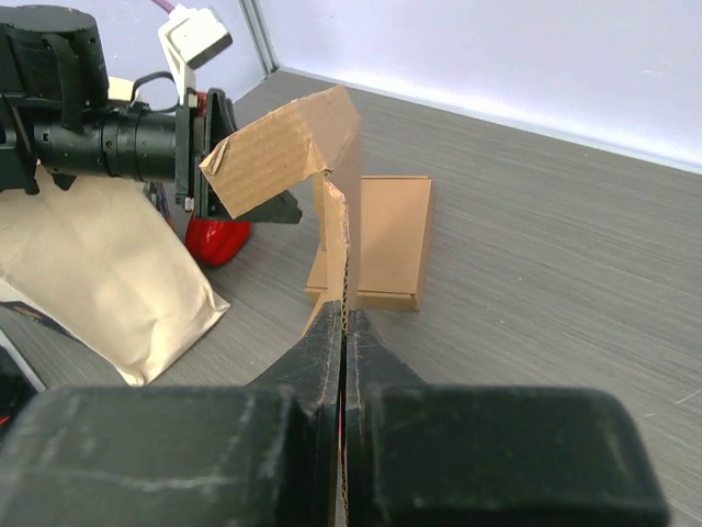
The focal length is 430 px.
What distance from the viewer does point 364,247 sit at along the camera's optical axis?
53.6 centimetres

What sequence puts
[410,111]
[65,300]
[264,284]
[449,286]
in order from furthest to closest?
[410,111] → [264,284] → [449,286] → [65,300]

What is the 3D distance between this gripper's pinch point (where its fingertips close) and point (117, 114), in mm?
289

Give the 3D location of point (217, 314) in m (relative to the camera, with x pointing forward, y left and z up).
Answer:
(0.542, 0.171, -0.065)

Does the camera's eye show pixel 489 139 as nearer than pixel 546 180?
No

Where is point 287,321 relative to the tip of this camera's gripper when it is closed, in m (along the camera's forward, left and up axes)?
(0.378, 0.077, -0.053)

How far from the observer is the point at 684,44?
492 millimetres

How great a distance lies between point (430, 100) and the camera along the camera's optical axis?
0.760 metres

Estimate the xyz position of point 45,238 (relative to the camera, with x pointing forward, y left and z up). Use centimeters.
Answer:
(38.7, 28.0, 2.2)

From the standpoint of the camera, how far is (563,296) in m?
0.479

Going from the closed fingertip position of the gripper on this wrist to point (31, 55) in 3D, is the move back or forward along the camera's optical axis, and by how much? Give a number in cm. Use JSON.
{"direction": "forward", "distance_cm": 13.0}

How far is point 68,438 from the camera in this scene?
3.2 cm

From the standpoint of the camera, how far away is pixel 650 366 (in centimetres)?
41.6

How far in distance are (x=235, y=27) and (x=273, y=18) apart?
8.5 cm

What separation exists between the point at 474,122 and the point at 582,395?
0.724 m

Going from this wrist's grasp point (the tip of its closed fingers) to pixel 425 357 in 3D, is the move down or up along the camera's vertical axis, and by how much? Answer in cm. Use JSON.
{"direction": "down", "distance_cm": 8.4}

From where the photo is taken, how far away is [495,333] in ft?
1.532

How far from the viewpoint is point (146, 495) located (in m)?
0.030

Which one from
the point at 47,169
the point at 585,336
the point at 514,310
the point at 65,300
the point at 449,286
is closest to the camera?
the point at 47,169

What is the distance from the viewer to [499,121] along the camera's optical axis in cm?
68.7

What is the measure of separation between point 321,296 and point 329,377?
431 millimetres

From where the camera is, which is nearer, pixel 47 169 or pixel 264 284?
pixel 47 169

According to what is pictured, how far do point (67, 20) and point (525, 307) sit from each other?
18.96 inches

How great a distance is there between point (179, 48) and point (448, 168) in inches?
16.99

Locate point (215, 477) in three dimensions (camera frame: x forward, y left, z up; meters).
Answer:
(0.030, 0.010, -0.015)

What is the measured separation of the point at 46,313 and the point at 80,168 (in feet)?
0.534

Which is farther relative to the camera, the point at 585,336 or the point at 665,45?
the point at 665,45
